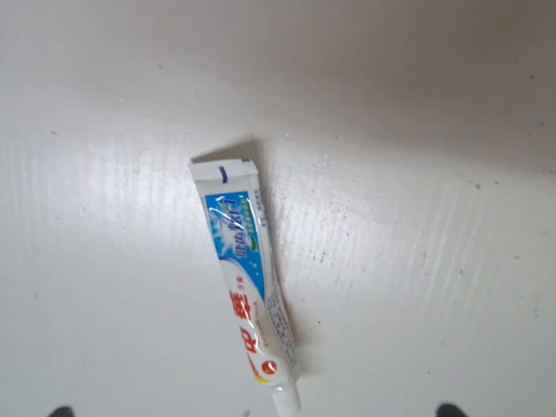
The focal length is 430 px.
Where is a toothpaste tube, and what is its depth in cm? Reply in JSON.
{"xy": [227, 182], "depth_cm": 17.0}
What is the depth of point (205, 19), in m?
0.16
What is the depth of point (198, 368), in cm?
20.7
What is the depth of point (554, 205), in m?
0.16
